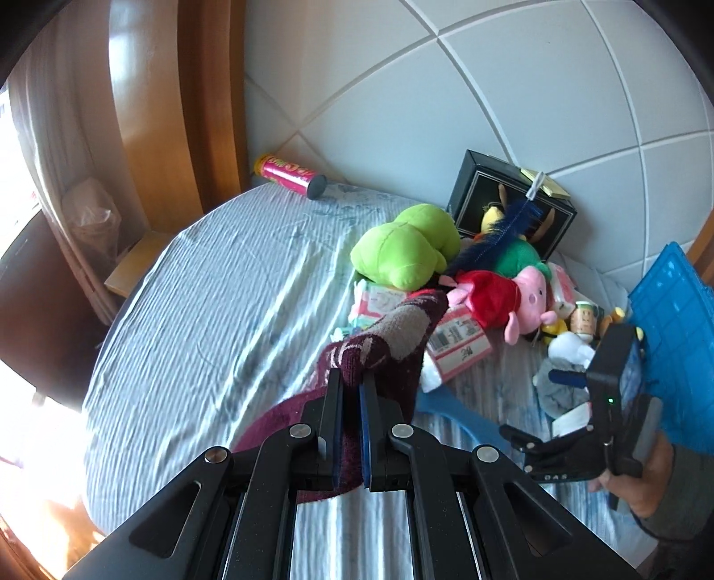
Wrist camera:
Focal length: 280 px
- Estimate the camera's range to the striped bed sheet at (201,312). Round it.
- 16 inches
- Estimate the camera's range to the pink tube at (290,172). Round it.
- 23 inches
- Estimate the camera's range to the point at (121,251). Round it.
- 36 inches
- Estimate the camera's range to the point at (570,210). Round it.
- 18 inches
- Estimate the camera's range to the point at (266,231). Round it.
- 21 inches
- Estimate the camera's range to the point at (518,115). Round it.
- 17 inches
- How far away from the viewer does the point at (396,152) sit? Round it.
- 24 inches
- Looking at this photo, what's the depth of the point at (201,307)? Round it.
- 16 inches
